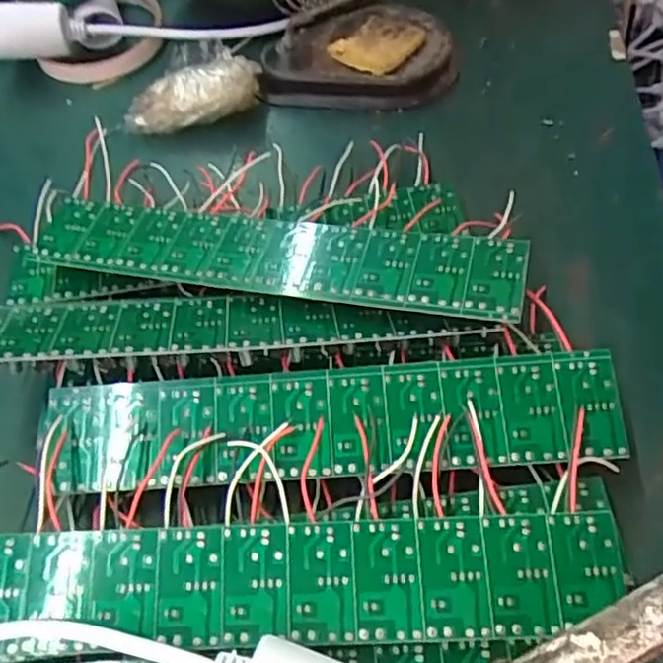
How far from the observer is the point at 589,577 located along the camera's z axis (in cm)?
19.7

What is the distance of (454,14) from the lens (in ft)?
1.292

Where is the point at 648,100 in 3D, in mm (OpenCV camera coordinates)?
(352, -257, 730)

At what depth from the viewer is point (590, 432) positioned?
22.6cm

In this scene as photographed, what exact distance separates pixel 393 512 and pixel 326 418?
3.9 cm

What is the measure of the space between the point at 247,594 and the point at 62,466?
82 mm

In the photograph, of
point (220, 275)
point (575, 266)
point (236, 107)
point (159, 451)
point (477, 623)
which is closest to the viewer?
point (477, 623)

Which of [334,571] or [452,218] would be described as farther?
[452,218]

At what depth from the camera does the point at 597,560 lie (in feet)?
0.652

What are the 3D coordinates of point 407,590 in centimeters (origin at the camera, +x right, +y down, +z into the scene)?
(2.3, 7.8, 19.8)

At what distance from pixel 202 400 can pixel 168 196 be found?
0.121m

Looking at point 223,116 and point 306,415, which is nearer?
point 306,415

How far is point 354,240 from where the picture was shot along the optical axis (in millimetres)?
260

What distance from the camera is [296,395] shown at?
0.769 feet

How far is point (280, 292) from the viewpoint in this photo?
0.819 feet

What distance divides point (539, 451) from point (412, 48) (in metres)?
0.245

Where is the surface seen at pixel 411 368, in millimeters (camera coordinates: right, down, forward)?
(29, 13, 235)

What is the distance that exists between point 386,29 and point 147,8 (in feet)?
0.527

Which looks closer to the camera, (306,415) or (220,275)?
(306,415)

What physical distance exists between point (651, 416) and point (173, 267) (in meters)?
0.195

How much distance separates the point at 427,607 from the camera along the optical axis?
0.196 m

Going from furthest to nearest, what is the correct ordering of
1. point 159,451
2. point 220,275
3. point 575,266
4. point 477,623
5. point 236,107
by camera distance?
point 236,107 → point 575,266 → point 220,275 → point 159,451 → point 477,623

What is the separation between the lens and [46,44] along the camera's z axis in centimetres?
37.2
